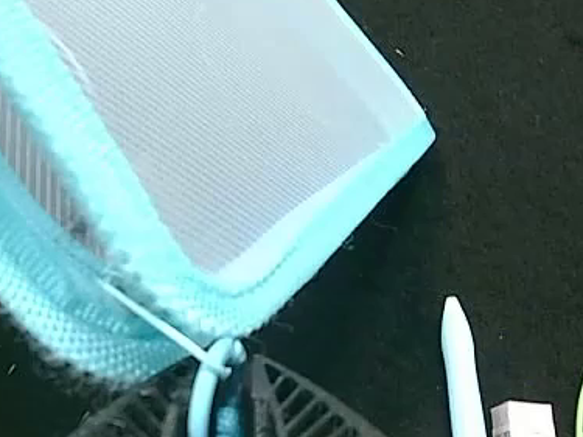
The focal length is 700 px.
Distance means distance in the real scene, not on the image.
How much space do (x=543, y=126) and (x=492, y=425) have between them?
131mm

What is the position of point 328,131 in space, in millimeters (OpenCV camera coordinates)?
(12, -29, 238)

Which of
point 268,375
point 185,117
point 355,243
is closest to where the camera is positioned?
point 268,375

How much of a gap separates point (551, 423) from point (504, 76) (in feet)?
0.487

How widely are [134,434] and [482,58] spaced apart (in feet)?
0.848

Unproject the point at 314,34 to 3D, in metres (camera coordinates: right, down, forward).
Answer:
(0.008, -0.067, 0.263)

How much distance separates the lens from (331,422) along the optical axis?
0.348 ft

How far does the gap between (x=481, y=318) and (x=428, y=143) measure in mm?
72

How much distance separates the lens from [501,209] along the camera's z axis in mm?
287

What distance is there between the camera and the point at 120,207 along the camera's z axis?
0.123m

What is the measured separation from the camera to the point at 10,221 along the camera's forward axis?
13.2 cm

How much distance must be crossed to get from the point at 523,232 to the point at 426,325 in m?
0.060

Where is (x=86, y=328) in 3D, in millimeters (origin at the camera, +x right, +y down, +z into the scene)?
(-38, 20, 128)

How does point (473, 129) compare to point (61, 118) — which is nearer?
point (61, 118)

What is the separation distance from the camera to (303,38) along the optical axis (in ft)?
0.847

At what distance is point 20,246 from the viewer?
0.432 ft

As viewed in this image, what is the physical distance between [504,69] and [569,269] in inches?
3.65

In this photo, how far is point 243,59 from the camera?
0.234m

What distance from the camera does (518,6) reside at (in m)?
0.331

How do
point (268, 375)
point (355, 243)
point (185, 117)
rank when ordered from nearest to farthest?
point (268, 375) < point (185, 117) < point (355, 243)

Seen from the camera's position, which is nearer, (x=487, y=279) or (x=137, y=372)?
(x=137, y=372)

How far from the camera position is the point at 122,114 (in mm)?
194

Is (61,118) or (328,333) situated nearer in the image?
(61,118)
